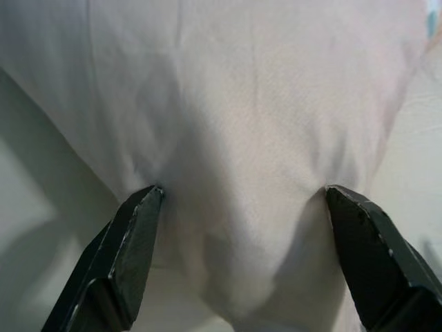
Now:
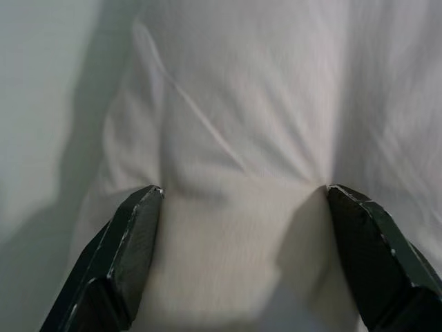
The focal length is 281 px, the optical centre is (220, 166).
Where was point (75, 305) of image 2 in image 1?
on the gripper
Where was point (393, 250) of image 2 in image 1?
on the gripper
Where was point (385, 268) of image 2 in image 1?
on the gripper
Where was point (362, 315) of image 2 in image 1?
on the gripper
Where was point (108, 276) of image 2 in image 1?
on the gripper
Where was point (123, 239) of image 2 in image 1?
on the gripper
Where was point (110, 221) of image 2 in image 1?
on the gripper
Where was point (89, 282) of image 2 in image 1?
on the gripper
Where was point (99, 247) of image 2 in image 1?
on the gripper
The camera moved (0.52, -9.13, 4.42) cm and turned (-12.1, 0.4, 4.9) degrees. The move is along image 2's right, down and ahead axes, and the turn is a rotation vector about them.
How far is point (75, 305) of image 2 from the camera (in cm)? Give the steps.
Match in image 1: it moves with the camera, so can't triangulate
Estimated depth ≈ 6.2 cm
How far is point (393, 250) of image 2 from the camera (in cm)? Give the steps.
Match in image 1: it moves with the camera, so can't triangulate
Estimated depth ≈ 7.2 cm
